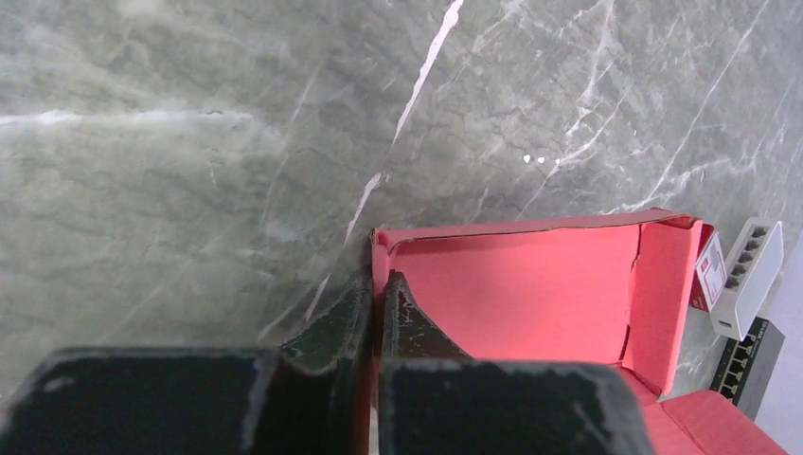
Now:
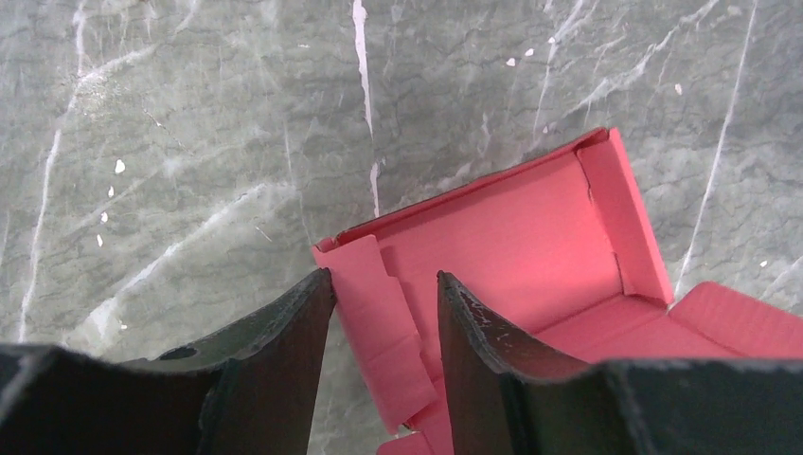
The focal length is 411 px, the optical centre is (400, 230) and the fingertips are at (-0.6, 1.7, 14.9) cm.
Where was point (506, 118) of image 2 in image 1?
[498, 203]
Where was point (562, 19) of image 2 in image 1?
[571, 150]
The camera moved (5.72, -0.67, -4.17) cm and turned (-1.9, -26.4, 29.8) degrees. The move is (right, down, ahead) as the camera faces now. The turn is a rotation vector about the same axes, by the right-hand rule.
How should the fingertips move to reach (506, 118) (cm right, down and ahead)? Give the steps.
In image 1: (498, 203)
Lens distortion: small
Corrected for the turn = (498, 203) rotated by (1.9, 26.4, -29.8) degrees = (692, 68)
Disparity in x = 692 - 506 = 186 px
Pixels from centre = 692 - 400 = 292 px
Depth = (focal length × move right - pixels from centre × move ahead) / disparity = (411 × 5.72 - 292 × (-4.17)) / 186 = (2350.92 - (-1217.64)) / 186 = 3568.56 / 186 = 19.2 cm
Right of the camera = (x - centre x) × depth / focal length = (506 - 400) × 19.2 / 411 = 5.0 cm
Down from the camera = (y - centre y) × depth / focal length = (118 - 230) × 19.2 / 411 = -5.2 cm
From the fingertips = (right, down, depth) - fingertips = (5.0, -5.2, 19.2) - (-0.6, 1.7, 14.9) = (5.6, -6.9, 4.3) cm
Would closing now pinch that exact spot? no
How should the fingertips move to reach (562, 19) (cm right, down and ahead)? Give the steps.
In image 1: (571, 150)
Lens distortion: small
Corrected for the turn = (571, 150) rotated by (1.9, 26.4, -29.8) degrees = (759, -56)
Disparity in x = 759 - 562 = 197 px
Pixels from centre = 759 - 400 = 359 px
Depth = (focal length × move right - pixels from centre × move ahead) / disparity = (411 × 5.72 - 359 × (-4.17)) / 197 = (2350.92 - (-1497.03)) / 197 = 3847.95 / 197 = 19.5 cm
Right of the camera = (x - centre x) × depth / focal length = (562 - 400) × 19.5 / 411 = 7.7 cm
Down from the camera = (y - centre y) × depth / focal length = (19 - 230) × 19.5 / 411 = -10.0 cm
From the fingertips = (right, down, depth) - fingertips = (7.7, -10.0, 19.5) - (-0.6, 1.7, 14.9) = (8.3, -11.7, 4.6) cm
Would closing now pinch that exact spot? no
